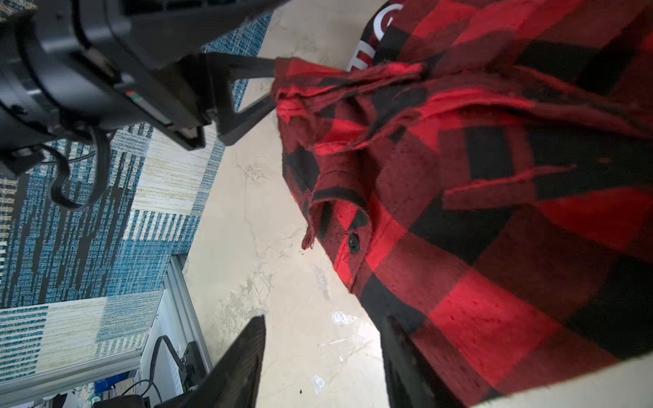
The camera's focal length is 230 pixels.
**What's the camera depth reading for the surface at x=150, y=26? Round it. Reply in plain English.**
The surface at x=150, y=26 appears at a camera distance of 8 cm.

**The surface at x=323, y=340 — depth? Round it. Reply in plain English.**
The image puts the surface at x=323, y=340 at a depth of 24 cm.

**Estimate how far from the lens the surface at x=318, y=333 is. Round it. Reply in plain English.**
The surface at x=318, y=333 has a depth from the camera of 24 cm.

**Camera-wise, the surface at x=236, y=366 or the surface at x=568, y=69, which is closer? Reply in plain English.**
From the camera's viewpoint, the closer of the surface at x=236, y=366 and the surface at x=568, y=69 is the surface at x=236, y=366.

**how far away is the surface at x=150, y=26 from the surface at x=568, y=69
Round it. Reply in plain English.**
A straight line from the surface at x=568, y=69 to the surface at x=150, y=26 would be 18 cm long.

